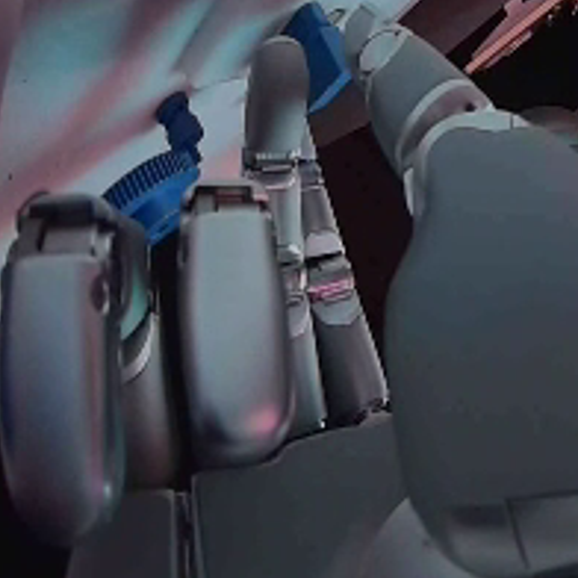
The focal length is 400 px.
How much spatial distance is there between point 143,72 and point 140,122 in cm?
2.7

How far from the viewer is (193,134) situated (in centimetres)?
14.2

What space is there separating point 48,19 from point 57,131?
4.0 centimetres

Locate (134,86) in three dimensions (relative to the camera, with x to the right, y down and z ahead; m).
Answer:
(-0.052, -0.049, 0.118)

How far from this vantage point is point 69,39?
0.269ft

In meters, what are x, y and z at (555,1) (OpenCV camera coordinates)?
(0.889, -0.776, 0.981)

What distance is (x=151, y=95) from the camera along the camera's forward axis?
0.129m

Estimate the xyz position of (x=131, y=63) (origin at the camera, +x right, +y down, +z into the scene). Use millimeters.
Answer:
(-49, -50, 107)

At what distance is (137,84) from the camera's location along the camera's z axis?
118 millimetres

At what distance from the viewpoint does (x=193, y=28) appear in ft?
0.364

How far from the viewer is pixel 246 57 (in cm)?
13.1

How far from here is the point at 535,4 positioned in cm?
102.2

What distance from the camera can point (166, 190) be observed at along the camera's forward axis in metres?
0.180

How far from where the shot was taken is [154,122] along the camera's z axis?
0.149 m
